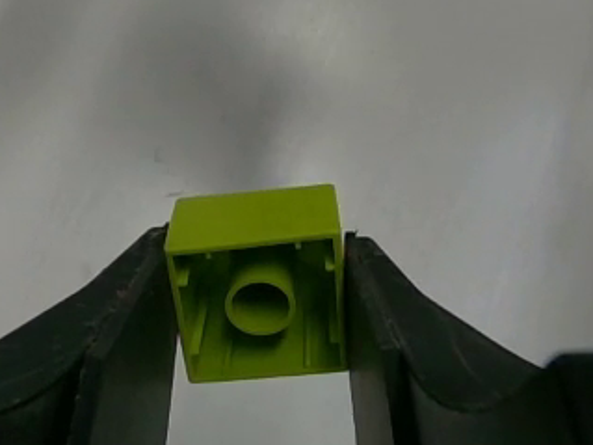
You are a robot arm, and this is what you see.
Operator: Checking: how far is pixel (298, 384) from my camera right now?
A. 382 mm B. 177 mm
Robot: A
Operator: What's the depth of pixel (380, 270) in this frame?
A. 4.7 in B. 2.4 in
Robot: A
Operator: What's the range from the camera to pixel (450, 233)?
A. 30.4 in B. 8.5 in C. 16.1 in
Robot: C
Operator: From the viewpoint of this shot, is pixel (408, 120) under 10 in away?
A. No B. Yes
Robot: A
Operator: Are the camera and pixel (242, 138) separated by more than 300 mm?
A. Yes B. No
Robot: A
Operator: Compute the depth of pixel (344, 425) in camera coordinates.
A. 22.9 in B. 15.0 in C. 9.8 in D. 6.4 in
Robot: B
